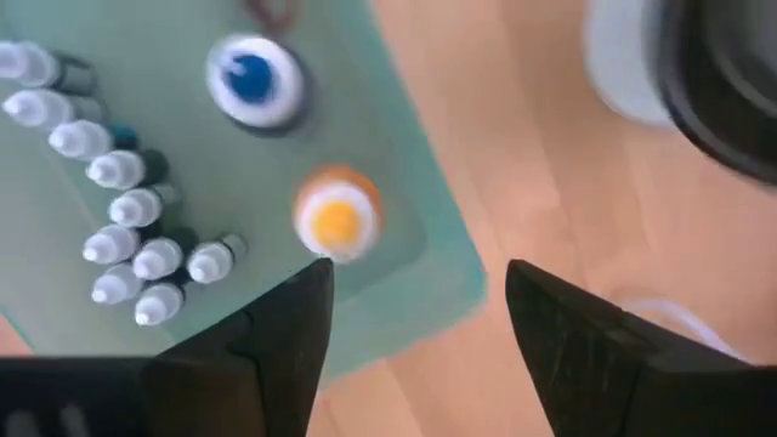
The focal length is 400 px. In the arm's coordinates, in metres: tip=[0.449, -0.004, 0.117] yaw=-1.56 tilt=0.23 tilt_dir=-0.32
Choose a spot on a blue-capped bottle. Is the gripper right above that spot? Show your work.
Blue-capped bottle: at (253, 77)
Spot straight below the gripper: (388, 219)
Gap right in the picture ≈ -0.049 m
Gap up in the picture ≈ 0.059 m
Picture right, in the arm's axes = (cos(yaw), sin(yaw)) = (cos(-1.56), sin(-1.56)) = (0.011, -1.000)
Picture up, in the arm's axes = (-sin(yaw), cos(yaw)) = (1.000, 0.011)
Move = gap right × picture right + gap up × picture up = -0.049 × (0.011, -1.000) + 0.059 × (1.000, 0.011) = (0.058, 0.050) m
Goal = tip + move = (0.449, -0.004) + (0.058, 0.050) = (0.507, 0.046) m
Length of the move = √(0.058² + 0.050²) = 0.077 m
Lined up (within 0.02 m)? 0.077 ≥ 0.02, so no
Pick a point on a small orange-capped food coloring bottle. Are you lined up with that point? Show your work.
Small orange-capped food coloring bottle: at (336, 217)
Spot straight below the gripper: (388, 219)
Gap right in the picture ≈ -0.025 m
Gap up in the picture ≈ 0.015 m
Picture right, in the arm's axes = (cos(yaw), sin(yaw)) = (cos(-1.56), sin(-1.56)) = (0.011, -1.000)
Picture up, in the arm's axes = (-sin(yaw), cos(yaw)) = (1.000, 0.011)
Move = gap right × picture right + gap up × picture up = -0.025 × (0.011, -1.000) + 0.015 × (1.000, 0.011) = (0.015, 0.025) m
Goal = tip + move = (0.449, -0.004) + (0.015, 0.025) = (0.464, 0.021) m
Length of the move = √(0.015² + 0.025²) = 0.029 m
Lined up (within 0.02 m)? 0.029 ≥ 0.02, so no
